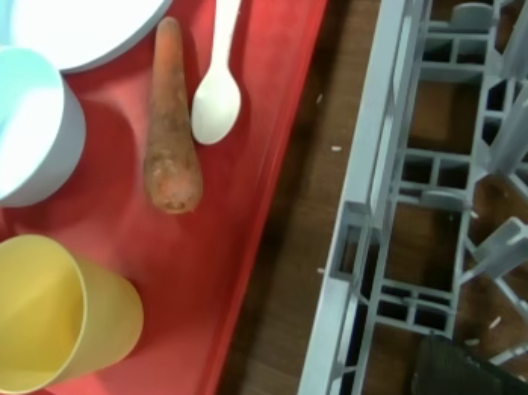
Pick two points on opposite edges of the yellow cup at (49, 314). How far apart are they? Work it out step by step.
Physical size ~ 7.3 cm
Endpoints: (23, 236), (70, 377)
Size in the image = sqrt((70 - 23)**2 + (377 - 236)**2) = 149 px
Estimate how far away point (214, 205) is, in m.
0.31
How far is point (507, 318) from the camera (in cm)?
23.8
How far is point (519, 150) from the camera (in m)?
0.21
